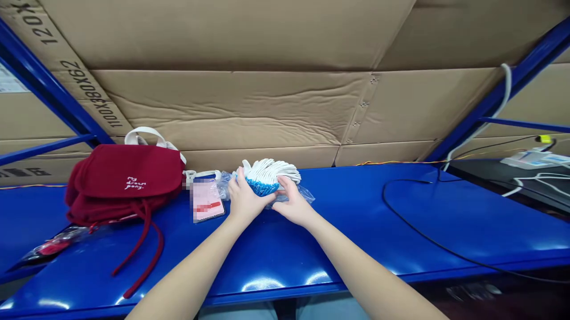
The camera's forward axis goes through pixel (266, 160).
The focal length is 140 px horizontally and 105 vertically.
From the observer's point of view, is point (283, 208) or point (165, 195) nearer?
point (283, 208)

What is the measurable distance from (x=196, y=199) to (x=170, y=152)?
0.206 metres

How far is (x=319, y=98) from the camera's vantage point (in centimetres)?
39.0

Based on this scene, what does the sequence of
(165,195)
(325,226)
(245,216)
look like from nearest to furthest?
(325,226)
(245,216)
(165,195)

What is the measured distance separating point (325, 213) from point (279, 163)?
0.224 m

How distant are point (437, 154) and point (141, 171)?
1087 mm

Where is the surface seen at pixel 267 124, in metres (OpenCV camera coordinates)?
(0.004, -0.149, 0.438)

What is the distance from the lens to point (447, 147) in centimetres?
57.3

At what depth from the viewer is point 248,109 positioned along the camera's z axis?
1.333 feet

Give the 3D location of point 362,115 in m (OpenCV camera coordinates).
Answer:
(0.303, -0.188, 0.443)

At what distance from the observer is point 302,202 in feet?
0.920

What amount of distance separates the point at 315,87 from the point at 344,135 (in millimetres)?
232

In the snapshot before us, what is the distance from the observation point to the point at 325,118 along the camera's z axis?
1.424ft

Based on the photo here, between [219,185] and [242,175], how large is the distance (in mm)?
129

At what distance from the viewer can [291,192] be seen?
0.969 ft

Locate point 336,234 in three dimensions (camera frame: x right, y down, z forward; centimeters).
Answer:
(11.9, 16.7, 23.9)

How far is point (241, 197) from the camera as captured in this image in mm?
311

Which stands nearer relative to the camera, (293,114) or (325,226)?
(325,226)

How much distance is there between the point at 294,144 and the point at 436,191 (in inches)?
18.66

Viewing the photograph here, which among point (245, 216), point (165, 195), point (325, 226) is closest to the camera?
point (325, 226)

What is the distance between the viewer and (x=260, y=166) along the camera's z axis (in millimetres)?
399

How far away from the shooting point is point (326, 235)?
23.9cm
